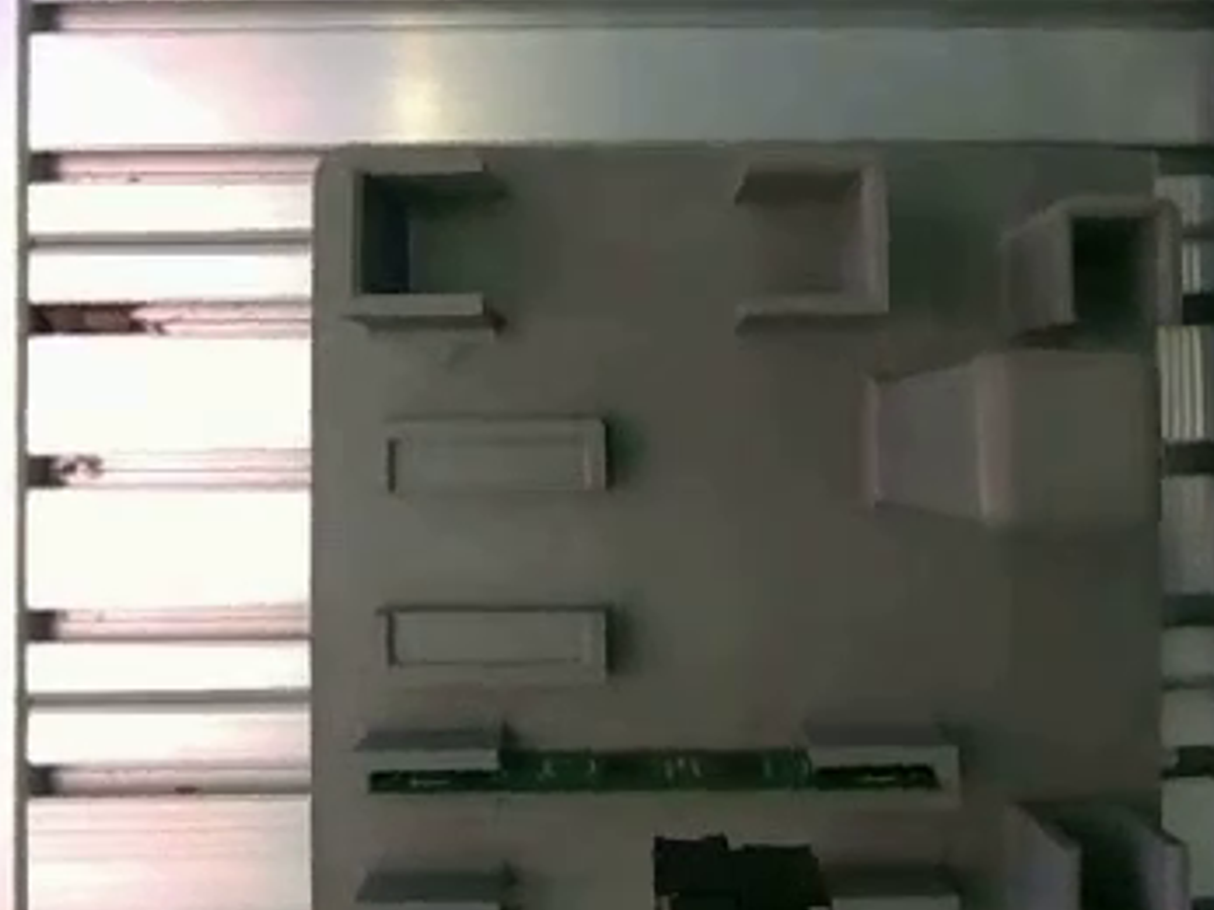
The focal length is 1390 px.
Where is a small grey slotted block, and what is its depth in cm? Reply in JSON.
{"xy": [1026, 439], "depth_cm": 21.8}
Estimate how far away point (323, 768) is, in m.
0.349
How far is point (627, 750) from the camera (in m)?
0.350
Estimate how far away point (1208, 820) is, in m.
0.360
